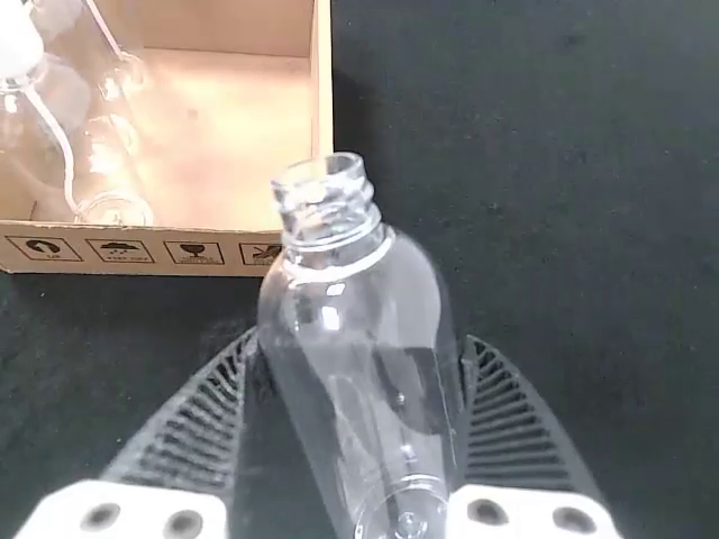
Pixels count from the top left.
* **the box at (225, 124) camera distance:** 28 cm
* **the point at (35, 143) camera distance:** 21 cm
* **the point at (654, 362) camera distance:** 24 cm
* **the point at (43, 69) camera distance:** 17 cm
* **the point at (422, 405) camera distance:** 11 cm
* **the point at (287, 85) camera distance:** 29 cm
